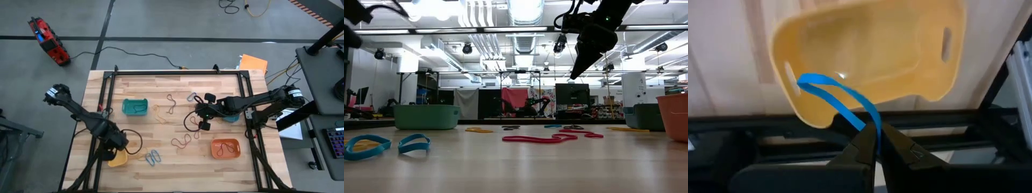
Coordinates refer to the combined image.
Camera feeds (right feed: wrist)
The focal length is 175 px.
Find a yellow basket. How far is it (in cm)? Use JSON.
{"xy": [870, 59], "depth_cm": 20.3}
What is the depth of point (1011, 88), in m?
0.248
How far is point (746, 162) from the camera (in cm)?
19.7
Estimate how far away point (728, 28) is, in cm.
16.3
